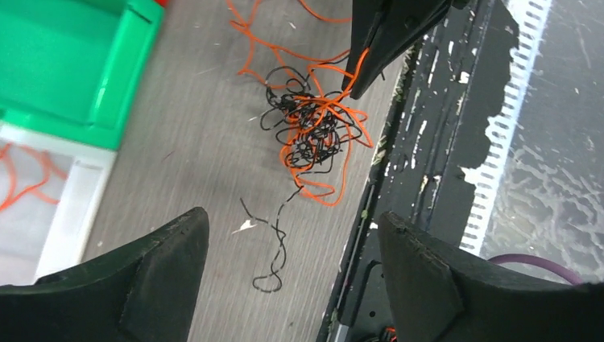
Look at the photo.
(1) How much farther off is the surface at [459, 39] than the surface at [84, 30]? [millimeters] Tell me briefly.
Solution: 67 millimetres more distance.
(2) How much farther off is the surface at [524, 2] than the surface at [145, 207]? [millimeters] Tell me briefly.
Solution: 61 millimetres more distance.
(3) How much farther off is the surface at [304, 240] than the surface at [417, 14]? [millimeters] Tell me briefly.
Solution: 167 millimetres more distance.
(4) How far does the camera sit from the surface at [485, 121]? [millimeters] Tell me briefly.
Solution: About 362 millimetres.
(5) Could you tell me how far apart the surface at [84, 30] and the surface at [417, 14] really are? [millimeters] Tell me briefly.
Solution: It's about 272 millimetres.
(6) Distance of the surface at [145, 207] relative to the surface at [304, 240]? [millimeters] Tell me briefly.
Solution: Just about 148 millimetres.
